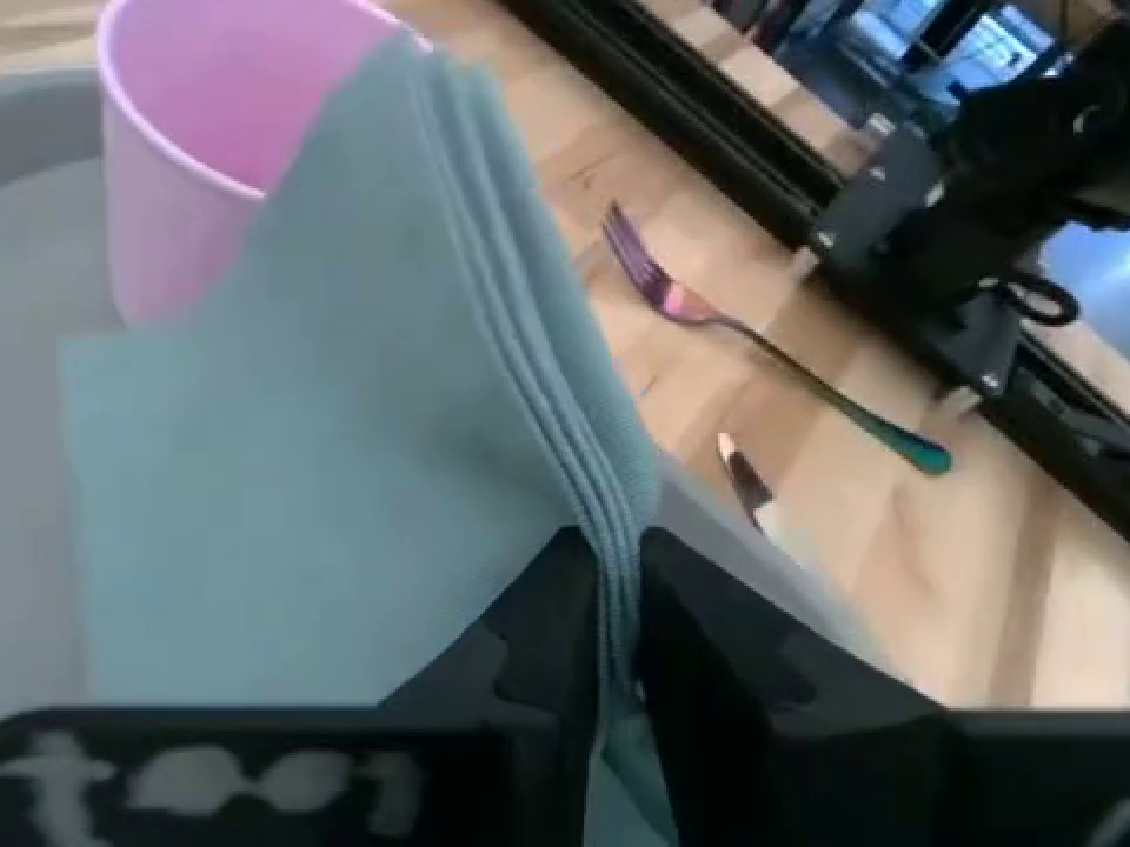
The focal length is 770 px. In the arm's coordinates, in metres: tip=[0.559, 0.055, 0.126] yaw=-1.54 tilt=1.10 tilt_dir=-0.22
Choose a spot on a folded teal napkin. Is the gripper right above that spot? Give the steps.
Folded teal napkin: at (335, 448)
Going straight down, the gripper lands at: (388, 779)
Gap right in the picture ≈ -0.039 m
Gap up in the picture ≈ 0.030 m
Picture right, in the arm's axes = (cos(yaw), sin(yaw)) = (cos(-1.54), sin(-1.54)) = (0.031, -1.000)
Picture up, in the arm's axes = (-sin(yaw), cos(yaw)) = (1.000, 0.031)
Move = gap right × picture right + gap up × picture up = -0.039 × (0.031, -1.000) + 0.030 × (1.000, 0.031) = (0.029, 0.040) m
Target = tip + move = (0.559, 0.055) + (0.029, 0.040) = (0.588, 0.095) m
Distance to move = √(0.029² + 0.040²) = 0.049 m
Lined up (within 0.02 m)? 0.049 ≥ 0.02, so no
